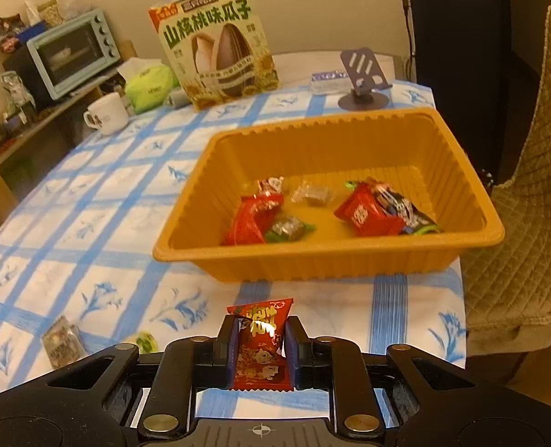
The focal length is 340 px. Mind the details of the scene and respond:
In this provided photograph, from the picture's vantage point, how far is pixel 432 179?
1.120 feet

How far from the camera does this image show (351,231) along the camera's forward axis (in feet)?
1.096

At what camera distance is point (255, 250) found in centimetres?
25.2

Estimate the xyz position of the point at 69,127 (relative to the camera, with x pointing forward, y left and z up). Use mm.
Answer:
(1417, 1003, 489)

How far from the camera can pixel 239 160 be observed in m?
0.425

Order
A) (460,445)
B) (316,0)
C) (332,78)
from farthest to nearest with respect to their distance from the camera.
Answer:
(316,0), (332,78), (460,445)

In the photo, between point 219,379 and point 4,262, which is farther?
point 4,262

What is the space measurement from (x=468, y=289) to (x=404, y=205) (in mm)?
428

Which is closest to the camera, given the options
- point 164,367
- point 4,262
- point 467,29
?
point 164,367

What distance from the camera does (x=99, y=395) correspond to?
2.31 inches

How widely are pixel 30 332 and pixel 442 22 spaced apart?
1.107 metres

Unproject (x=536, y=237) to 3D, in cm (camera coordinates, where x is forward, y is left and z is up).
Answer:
(64.3, -62.3, -2.2)

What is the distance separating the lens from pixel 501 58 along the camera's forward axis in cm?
73.9

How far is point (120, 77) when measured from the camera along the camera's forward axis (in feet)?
4.690

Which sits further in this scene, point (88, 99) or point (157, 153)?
point (88, 99)

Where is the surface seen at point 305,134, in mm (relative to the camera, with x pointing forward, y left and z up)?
(398, -36, 106)

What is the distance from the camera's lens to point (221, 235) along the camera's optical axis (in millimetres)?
360

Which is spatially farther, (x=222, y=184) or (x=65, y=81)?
(x=65, y=81)

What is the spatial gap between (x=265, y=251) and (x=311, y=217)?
5.02 inches

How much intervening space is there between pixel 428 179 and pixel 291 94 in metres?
0.386

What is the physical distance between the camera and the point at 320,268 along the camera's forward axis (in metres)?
0.281

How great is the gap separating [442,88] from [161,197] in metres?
0.857

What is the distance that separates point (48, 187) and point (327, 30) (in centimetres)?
108.5
